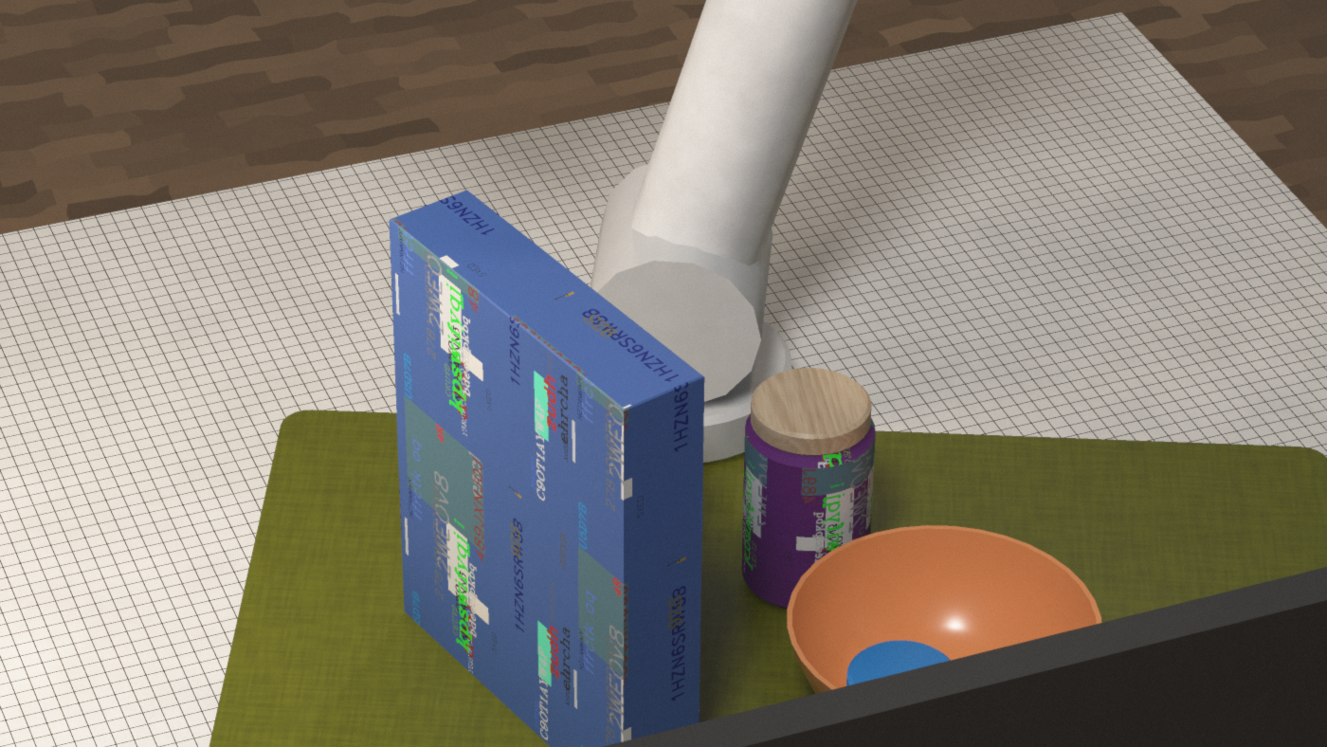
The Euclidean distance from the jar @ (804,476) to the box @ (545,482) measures 0.20 m.
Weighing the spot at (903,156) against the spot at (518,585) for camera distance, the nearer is the spot at (518,585).
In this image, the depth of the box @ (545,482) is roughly 2.10 m.
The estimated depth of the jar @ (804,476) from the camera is 2.24 m.
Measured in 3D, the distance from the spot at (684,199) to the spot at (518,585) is 0.29 m.
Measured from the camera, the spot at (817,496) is 2.25 m away.
